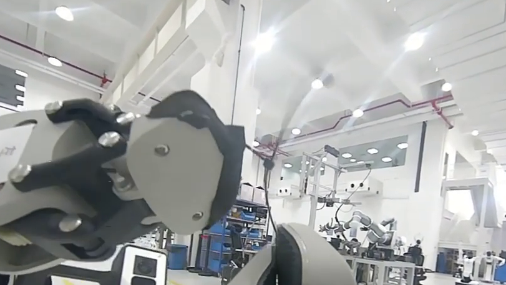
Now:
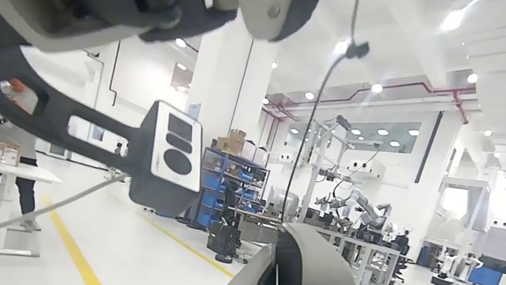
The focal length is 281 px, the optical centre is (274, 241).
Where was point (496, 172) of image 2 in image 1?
[494, 167]
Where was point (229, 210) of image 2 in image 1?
[237, 252]
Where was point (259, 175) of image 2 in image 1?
[260, 213]
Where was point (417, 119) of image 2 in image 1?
[402, 132]
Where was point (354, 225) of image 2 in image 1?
[363, 245]
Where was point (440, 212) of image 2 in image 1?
[448, 215]
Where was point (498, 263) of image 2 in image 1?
out of view
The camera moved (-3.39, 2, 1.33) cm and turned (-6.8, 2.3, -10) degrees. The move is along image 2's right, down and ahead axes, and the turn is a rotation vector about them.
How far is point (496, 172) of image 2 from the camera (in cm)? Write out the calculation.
In image 1: (494, 167)
Lens distortion: small
With the camera's turn undone = (494, 167) rotated by (6.8, -2.3, 10) degrees = (495, 172)
Disparity in x = 495 - 496 = -1 px, too small to triangulate
Depth by eye: about 715.3 cm
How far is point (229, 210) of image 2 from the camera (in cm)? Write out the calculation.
In image 1: (237, 252)
Lens distortion: small
With the camera's turn undone = (237, 252) rotated by (6.8, -2.3, 10) degrees = (227, 211)
Disparity in x = 227 - 229 = -2 px, too small to triangulate
Depth by eye: about 462.5 cm
